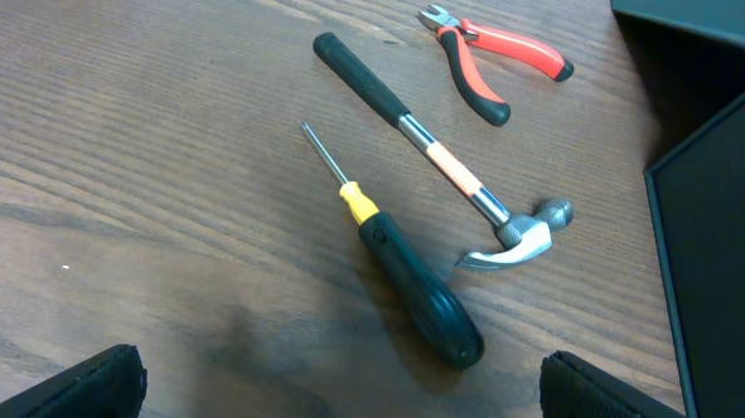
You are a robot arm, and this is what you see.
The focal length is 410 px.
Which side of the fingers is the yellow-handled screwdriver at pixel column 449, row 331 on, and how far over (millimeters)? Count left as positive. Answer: -43
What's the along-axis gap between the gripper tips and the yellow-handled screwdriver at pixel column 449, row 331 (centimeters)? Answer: 6
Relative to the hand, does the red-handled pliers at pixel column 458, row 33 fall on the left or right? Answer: right
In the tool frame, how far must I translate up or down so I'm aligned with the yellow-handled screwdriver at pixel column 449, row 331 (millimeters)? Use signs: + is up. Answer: -39
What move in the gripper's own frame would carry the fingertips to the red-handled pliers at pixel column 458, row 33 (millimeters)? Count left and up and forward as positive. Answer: (-75, 69, 227)
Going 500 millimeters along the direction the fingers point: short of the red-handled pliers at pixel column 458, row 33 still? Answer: no
